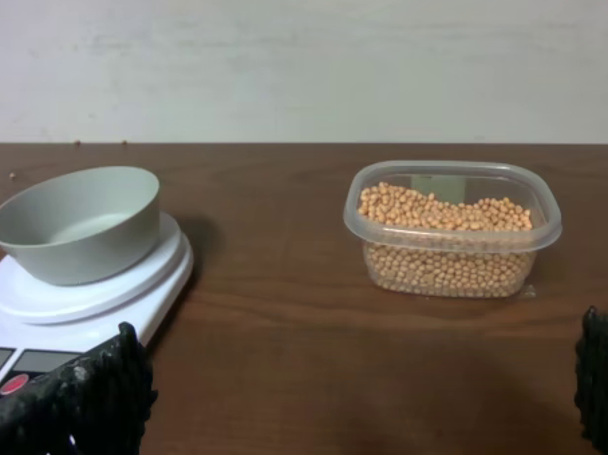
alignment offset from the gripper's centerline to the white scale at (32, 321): Left 22.6 cm / down 12.6 cm.
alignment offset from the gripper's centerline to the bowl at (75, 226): Left 24.3 cm / down 9.7 cm.
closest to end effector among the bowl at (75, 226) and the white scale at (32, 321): The white scale.
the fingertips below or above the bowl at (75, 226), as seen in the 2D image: Below.
